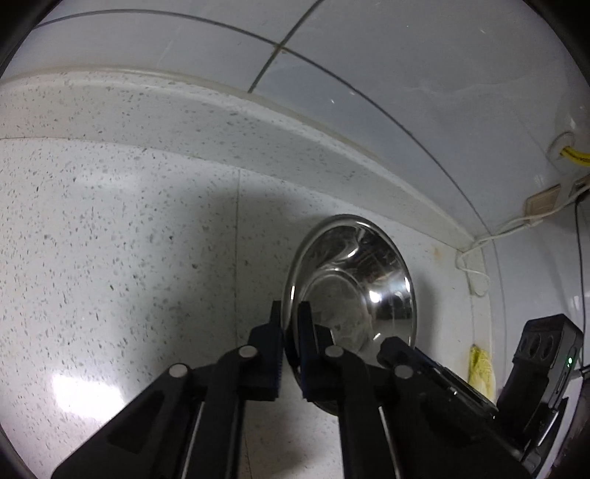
- Given the surface at 285,260 and the surface at 311,106, return the one farther from the camera.
= surface at 285,260
- the depth at the surface at 362,183? Report lengths in cm.
= 15.3
- please estimate depth for the surface at 405,158
Report lengths in cm.
= 13.3
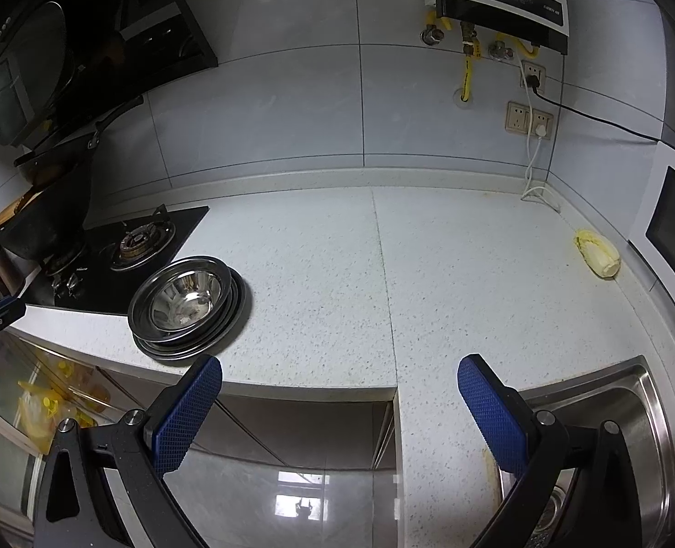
- Given the surface at 352,400 and the surface at 160,219, return the one farther from the camera.
= surface at 160,219
- the depth at the surface at 511,278? Report lengths in cm.
= 43.0
- please estimate depth for the surface at 370,320
Report lengths in cm.
= 38.5
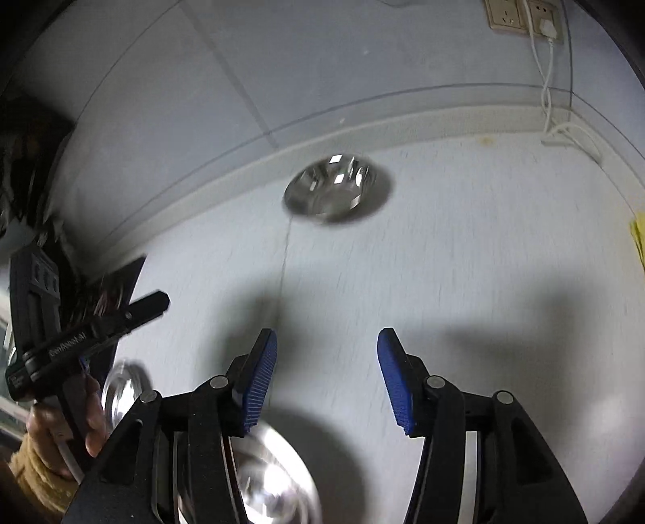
- Given the surface at 413,423 and the surface at 244,192, return the one farther from the camera.
= surface at 244,192
- the depth at the surface at 386,131? Report lengths in cm.
= 32.3
- please estimate depth for the surface at 231,279
Report lengths in cm.
= 32.4
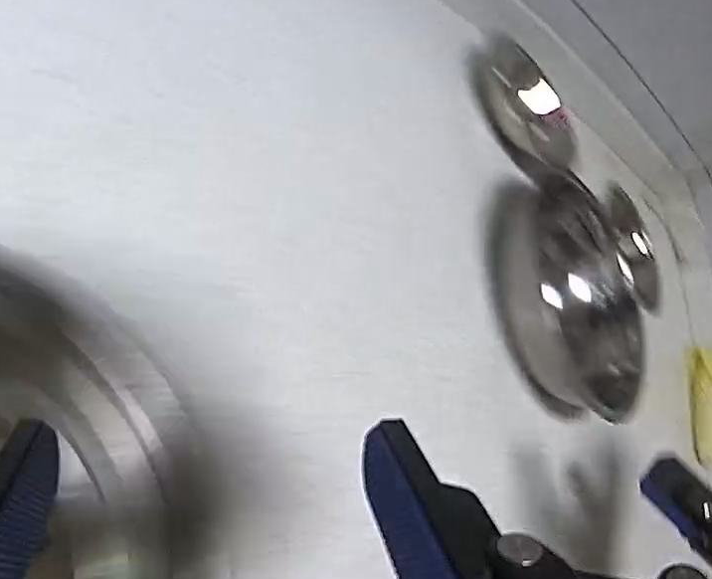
- Given the surface at 418,287 and the surface at 70,252, return the one farther from the camera.
= surface at 418,287
- the depth at the surface at 366,191? Report lengths in cm.
= 32.5
- please estimate depth for the surface at 467,133
Report lengths in cm.
= 43.5
